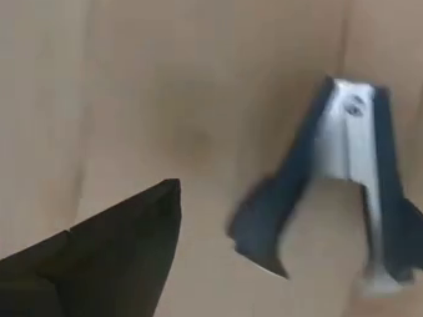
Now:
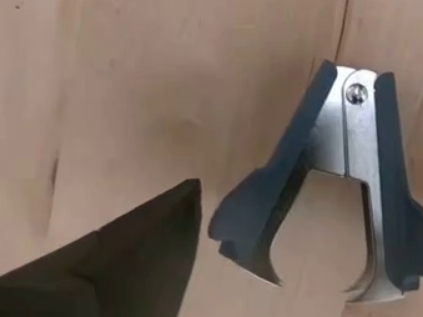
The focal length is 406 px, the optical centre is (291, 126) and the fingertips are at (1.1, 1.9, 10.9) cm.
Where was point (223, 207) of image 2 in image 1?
[240, 209]
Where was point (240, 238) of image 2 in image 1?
[252, 237]
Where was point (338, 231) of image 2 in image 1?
[341, 229]
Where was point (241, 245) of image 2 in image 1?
[253, 243]
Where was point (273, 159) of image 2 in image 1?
[282, 166]
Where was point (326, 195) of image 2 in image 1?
[330, 197]
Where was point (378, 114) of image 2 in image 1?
[375, 124]
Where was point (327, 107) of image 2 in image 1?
[329, 120]
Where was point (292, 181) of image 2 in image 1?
[299, 185]
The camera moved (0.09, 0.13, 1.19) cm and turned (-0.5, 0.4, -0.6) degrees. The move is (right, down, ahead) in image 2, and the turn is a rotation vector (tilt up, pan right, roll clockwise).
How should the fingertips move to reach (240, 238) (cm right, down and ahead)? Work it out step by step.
Match in image 1: (252, 237)
Lens distortion: small
With the camera's turn undone = (252, 237) rotated by (0.5, -0.4, 0.6) degrees = (248, 233)
Disparity in x = 248 - 240 = 8 px, too small to triangulate
Estimated depth: about 9.4 cm
Right of the camera = (x - centre x) * depth / focal length = (240 - 291) * 9.4 / 406 = -1.2 cm
Down from the camera = (y - centre y) * depth / focal length = (238 - 126) * 9.4 / 406 = 2.6 cm
From the fingertips = (right, down, depth) - fingertips = (-1.2, 2.6, 9.4) - (1.1, 1.9, 10.9) = (-2.3, 0.7, -1.5) cm
Is that point where the fingertips would close? maybe
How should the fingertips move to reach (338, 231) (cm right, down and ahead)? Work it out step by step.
Match in image 1: (341, 229)
Lens distortion: small
With the camera's turn undone = (341, 229) rotated by (0.5, -0.4, 0.6) degrees = (337, 226)
Disparity in y = 226 - 231 = -5 px, too small to triangulate
Estimated depth: about 12.3 cm
Right of the camera = (x - centre x) * depth / focal length = (338 - 291) * 12.3 / 406 = 1.4 cm
Down from the camera = (y - centre y) * depth / focal length = (231 - 126) * 12.3 / 406 = 3.2 cm
From the fingertips = (right, down, depth) - fingertips = (1.4, 3.2, 12.3) - (1.1, 1.9, 10.9) = (0.3, 1.3, 1.4) cm
Is that point where the fingertips would close? maybe
